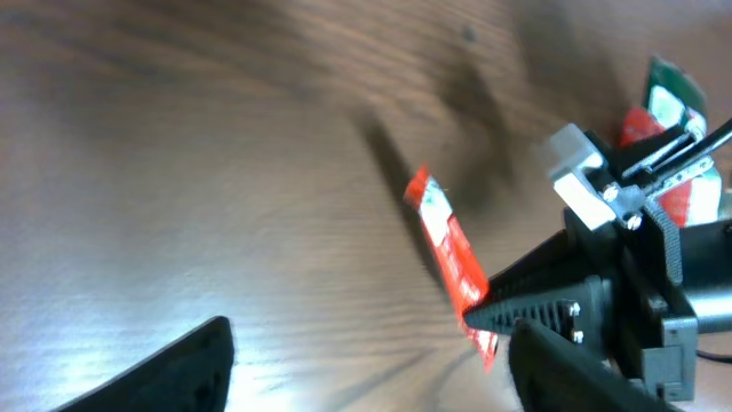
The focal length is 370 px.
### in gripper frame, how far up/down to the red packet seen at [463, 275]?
down: 6.1 cm

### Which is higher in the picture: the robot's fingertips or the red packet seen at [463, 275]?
the red packet seen at [463, 275]

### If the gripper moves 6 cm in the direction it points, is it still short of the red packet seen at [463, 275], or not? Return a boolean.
true

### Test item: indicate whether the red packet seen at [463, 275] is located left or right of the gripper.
right

